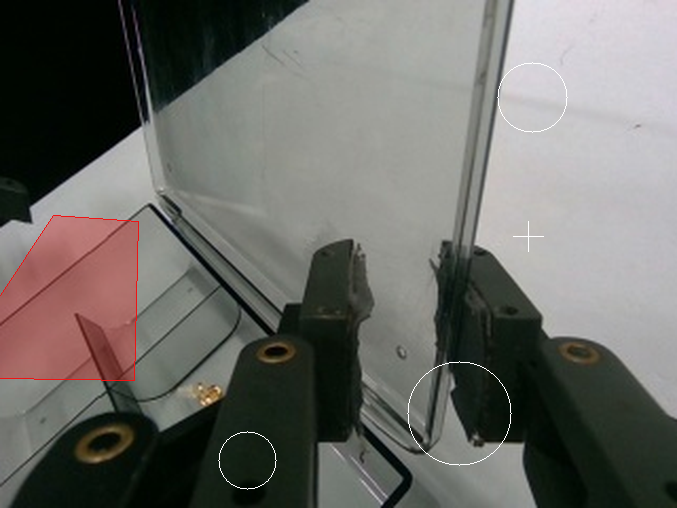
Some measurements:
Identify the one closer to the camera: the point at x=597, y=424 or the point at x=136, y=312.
It's the point at x=597, y=424.
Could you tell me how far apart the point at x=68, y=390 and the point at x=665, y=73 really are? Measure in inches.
About 12.8 inches apart.
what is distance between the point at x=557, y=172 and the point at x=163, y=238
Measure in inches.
That's roughly 7.4 inches.
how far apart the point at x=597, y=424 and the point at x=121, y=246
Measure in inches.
Roughly 8.5 inches.
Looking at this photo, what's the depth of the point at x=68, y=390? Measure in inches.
9.0 inches.
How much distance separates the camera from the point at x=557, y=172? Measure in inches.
7.7 inches, roughly.
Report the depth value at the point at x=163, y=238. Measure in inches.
Somewhere near 9.2 inches.
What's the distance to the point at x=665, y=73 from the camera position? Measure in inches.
That's 8.2 inches.
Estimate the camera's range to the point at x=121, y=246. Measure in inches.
I'd say 8.7 inches.
